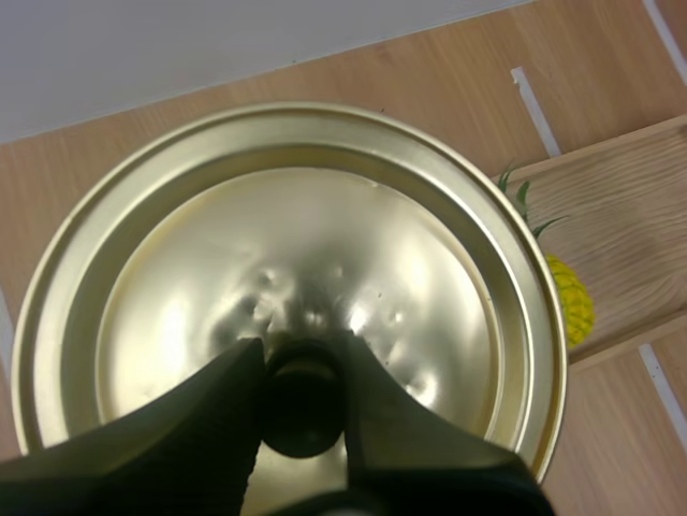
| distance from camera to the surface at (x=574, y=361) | 31.0 centimeters |
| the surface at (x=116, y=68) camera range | 32.2 centimeters |
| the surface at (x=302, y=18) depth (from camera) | 34.6 centimeters |
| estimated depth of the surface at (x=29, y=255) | 29.4 centimeters |
